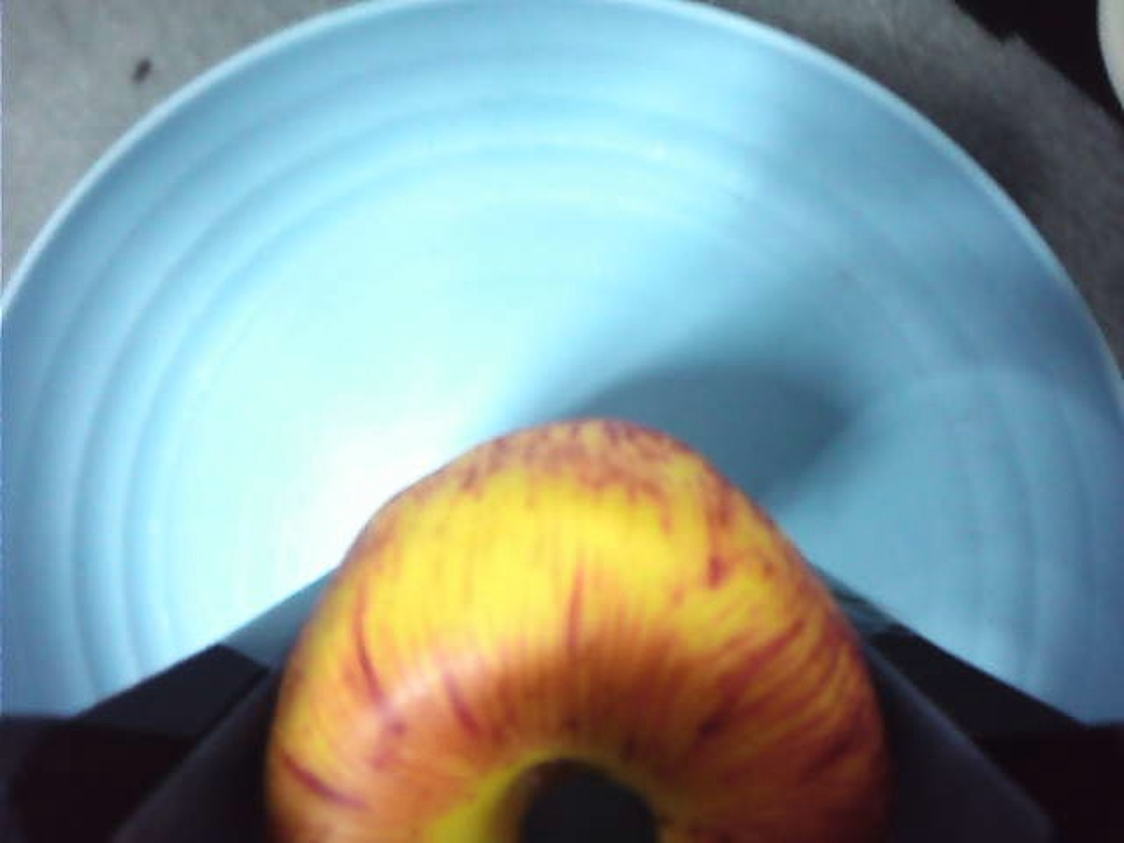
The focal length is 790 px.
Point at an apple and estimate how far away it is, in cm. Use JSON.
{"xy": [582, 617], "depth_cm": 7.2}
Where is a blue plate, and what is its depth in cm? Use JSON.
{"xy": [353, 264], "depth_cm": 14.7}
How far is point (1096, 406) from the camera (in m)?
0.122
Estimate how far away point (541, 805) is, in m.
0.076
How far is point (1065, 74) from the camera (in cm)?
13.6
